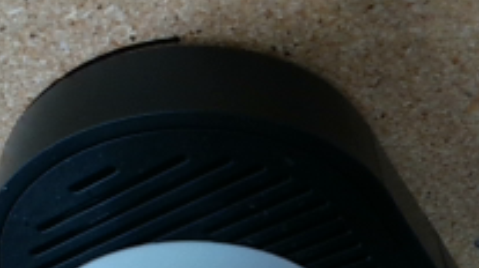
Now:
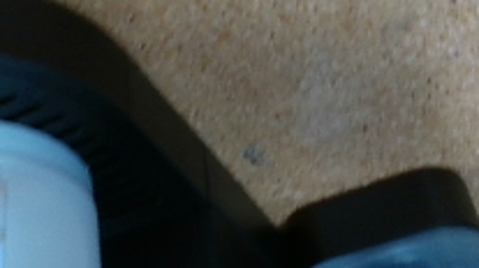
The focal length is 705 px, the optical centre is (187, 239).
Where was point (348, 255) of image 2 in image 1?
out of view
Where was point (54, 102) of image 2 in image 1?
[304, 170]
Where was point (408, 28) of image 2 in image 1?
out of view
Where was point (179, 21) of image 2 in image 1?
[430, 85]
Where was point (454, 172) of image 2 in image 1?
out of view
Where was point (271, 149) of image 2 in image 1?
out of view
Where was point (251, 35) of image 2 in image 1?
out of view
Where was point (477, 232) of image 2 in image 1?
out of view
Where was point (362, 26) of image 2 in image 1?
out of view
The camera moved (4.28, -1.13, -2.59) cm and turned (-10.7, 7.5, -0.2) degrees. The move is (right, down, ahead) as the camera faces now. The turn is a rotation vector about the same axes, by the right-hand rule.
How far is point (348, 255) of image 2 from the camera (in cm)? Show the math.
In image 1: out of view, so can't triangulate
Depth ≈ 28.6 cm
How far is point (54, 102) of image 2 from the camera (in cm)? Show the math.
In image 1: (304, 170)
Lens distortion: small
Without the rotation = (304, 170) rotated by (10.7, -7.5, 0.2) degrees = (213, 35)
Parallax in x = 213 - 54 = 159 px
Pixels from centre = 213 - 187 = 26 px
Depth = (focal length · move right - pixels from centre · move ahead) / parallax = (705 · 4.28 - 26 · (-2.59)) / 159 = (3017.4 - (-67.34)) / 159 = 3084.74 / 159 = 19.4 cm
